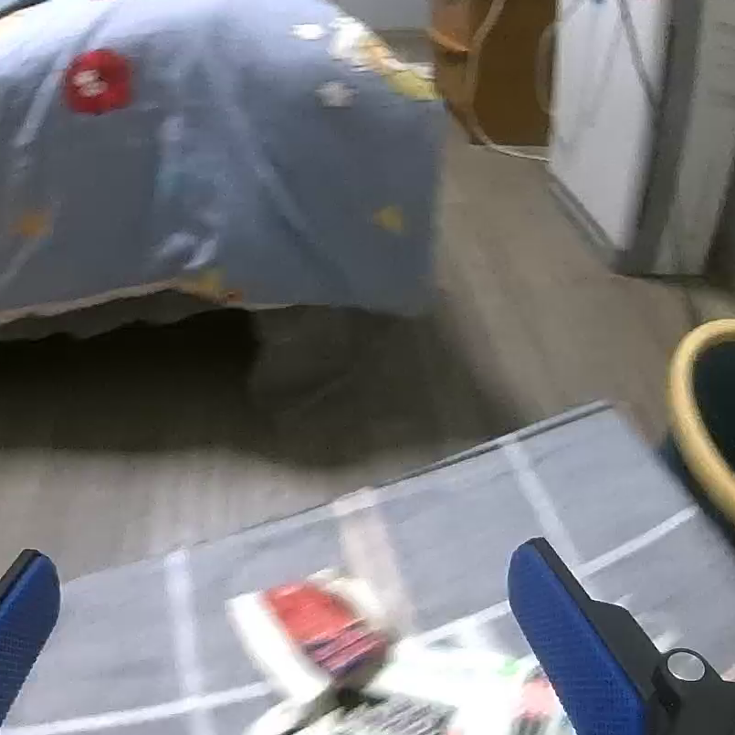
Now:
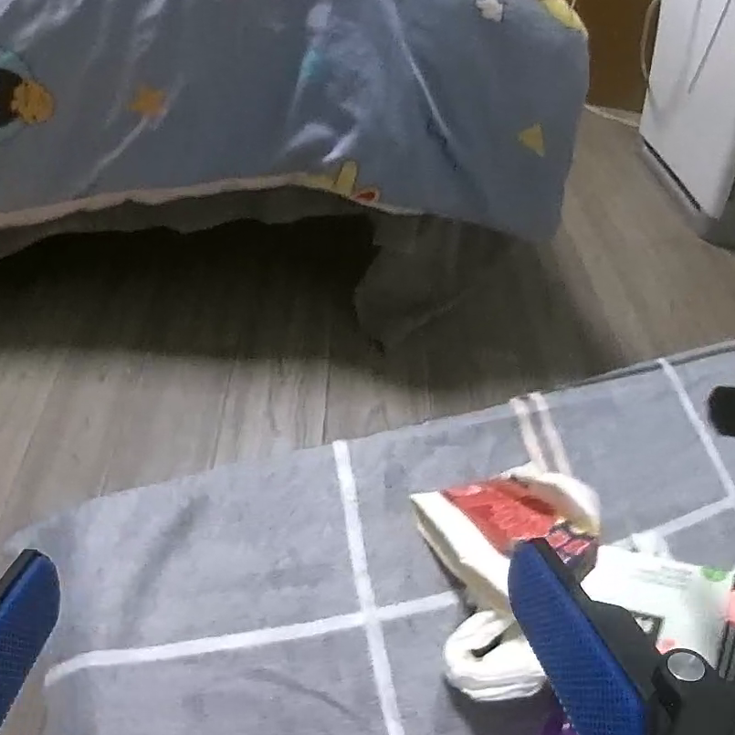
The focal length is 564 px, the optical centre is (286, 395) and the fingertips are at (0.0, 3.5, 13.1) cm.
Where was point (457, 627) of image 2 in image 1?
[263, 714]
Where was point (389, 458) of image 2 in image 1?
[221, 563]
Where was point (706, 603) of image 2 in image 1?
[501, 696]
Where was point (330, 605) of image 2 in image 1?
[165, 694]
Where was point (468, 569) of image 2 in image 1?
[266, 667]
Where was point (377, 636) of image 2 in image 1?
[202, 720]
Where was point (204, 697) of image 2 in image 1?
out of view
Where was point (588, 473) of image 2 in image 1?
[410, 565]
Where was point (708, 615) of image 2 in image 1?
[500, 707]
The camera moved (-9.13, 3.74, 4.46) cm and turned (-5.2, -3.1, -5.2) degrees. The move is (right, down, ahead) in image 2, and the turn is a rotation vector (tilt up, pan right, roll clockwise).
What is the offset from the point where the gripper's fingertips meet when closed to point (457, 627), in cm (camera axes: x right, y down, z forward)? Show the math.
In image 1: (263, 714)
Lens distortion: too large to triangulate
Estimated depth ≈ 25.3 cm
Right of the camera ≈ 8.4 cm
Down from the camera ≈ 11.4 cm
From the fingertips = (right, down, depth) - fingertips = (8.4, 11.4, 25.3) - (0.0, 3.5, 13.1) = (8.4, 7.9, 12.2) cm
Is that point where the fingertips would close? no
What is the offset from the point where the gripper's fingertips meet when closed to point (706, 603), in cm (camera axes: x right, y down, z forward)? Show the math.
In image 1: (501, 696)
Lens distortion: too large to triangulate
Estimated depth ≈ 19.3 cm
Right of the camera ≈ 19.3 cm
Down from the camera ≈ 9.6 cm
From the fingertips = (right, down, depth) - fingertips = (19.3, 9.6, 19.3) - (0.0, 3.5, 13.1) = (19.3, 6.1, 6.2) cm
Is that point where the fingertips would close? no
